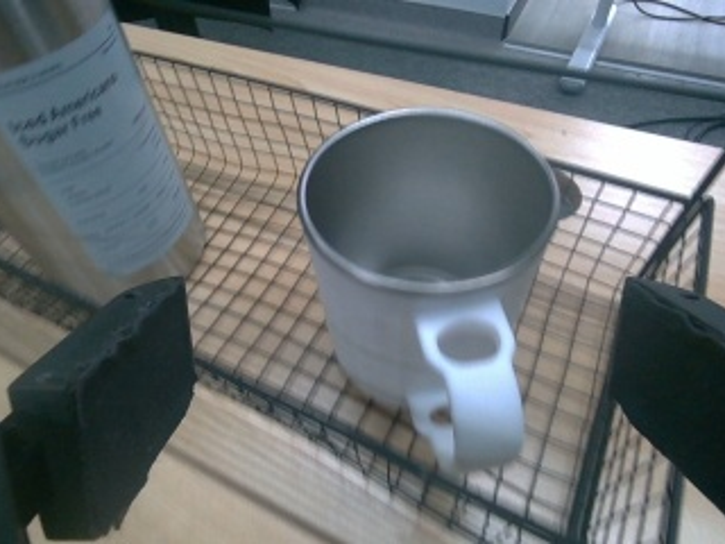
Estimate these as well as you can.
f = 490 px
How far is the shiny steel cup at pixel x=429, y=198 from me, looking through this camera?
Answer:
The distance from the camera to the shiny steel cup at pixel x=429, y=198 is 22 cm.
What's the depth to the white printed label at pixel x=66, y=103?
Answer:
In this image, the depth of the white printed label at pixel x=66, y=103 is roughly 18 cm.
gripper aperture needed for the white printed label at pixel x=66, y=103?
Answer:
The real-world width of the white printed label at pixel x=66, y=103 is close to 5 cm.
